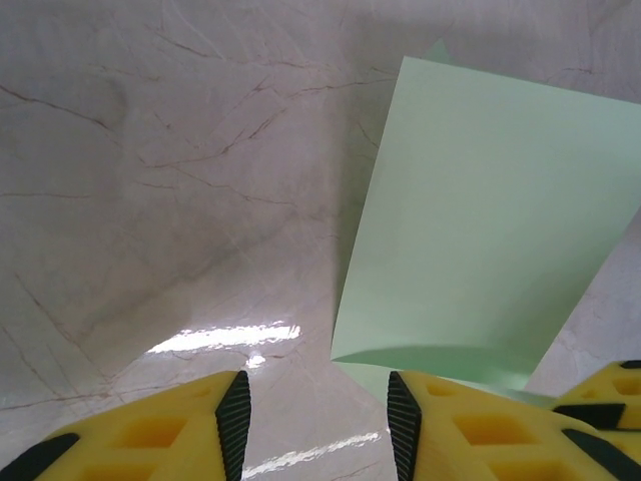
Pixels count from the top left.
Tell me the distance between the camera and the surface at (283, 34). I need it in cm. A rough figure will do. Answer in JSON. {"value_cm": 10}
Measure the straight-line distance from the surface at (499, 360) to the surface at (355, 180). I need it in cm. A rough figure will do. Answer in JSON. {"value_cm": 10}
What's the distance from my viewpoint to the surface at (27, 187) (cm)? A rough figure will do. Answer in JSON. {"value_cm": 8}
